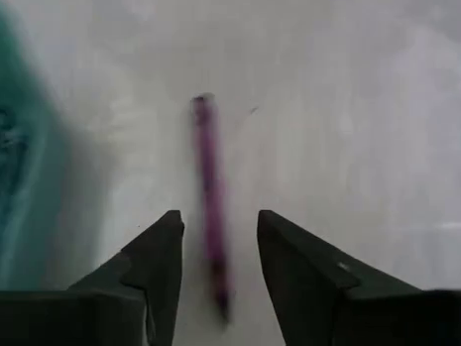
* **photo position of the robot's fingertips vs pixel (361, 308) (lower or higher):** Higher.
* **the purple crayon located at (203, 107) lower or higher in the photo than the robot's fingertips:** Higher.
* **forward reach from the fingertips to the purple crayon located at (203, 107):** 5.3 centimetres.
